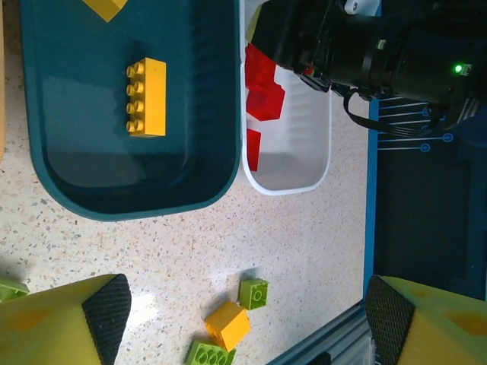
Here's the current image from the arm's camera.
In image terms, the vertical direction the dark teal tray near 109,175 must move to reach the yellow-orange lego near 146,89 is up.
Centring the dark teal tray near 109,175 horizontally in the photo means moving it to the right.
